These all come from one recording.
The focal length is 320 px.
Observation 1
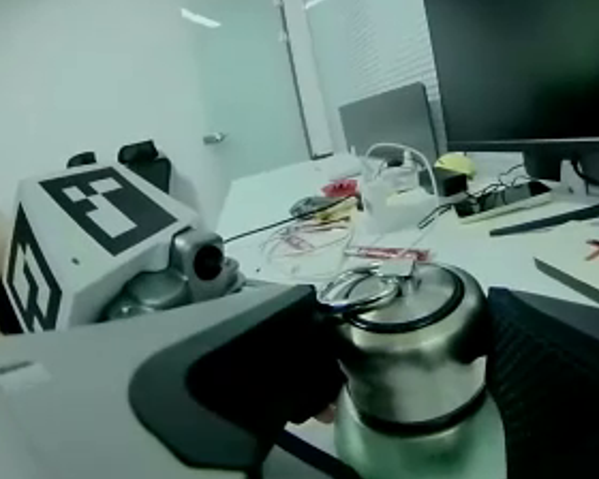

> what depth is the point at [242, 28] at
approx. 2.40 m
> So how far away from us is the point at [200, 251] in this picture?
approx. 0.17 m
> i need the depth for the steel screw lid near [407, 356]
approx. 0.09 m
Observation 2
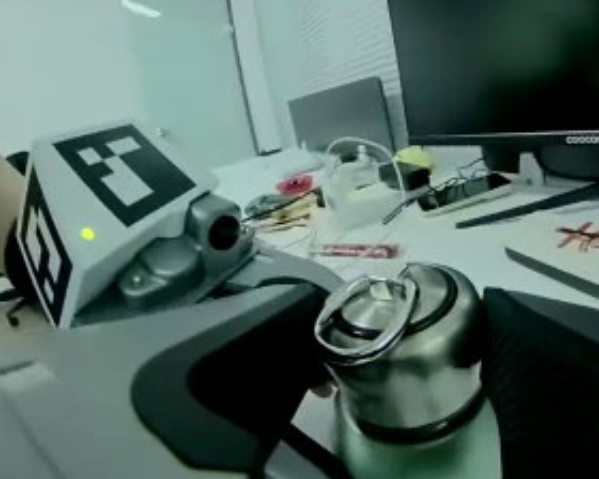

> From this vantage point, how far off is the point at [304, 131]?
approx. 1.37 m
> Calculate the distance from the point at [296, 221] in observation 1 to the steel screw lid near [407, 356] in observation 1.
approx. 0.63 m
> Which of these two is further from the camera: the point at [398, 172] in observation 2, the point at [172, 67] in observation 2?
the point at [172, 67] in observation 2
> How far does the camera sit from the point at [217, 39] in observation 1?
approx. 2.42 m
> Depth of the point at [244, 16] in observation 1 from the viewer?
approx. 2.36 m
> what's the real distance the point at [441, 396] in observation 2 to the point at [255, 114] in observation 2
approx. 2.56 m
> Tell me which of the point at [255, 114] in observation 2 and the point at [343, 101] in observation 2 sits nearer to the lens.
the point at [343, 101] in observation 2
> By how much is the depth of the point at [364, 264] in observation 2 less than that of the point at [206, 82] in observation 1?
2.13 m
